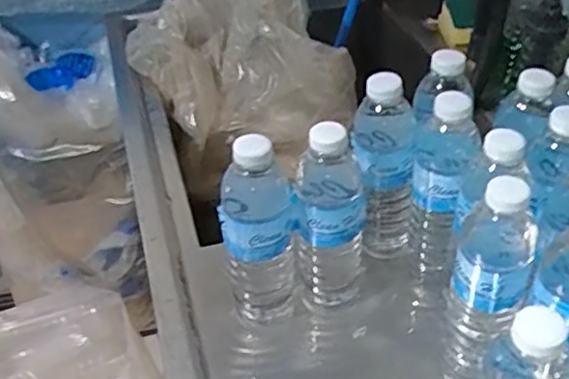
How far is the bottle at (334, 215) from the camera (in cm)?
60.2
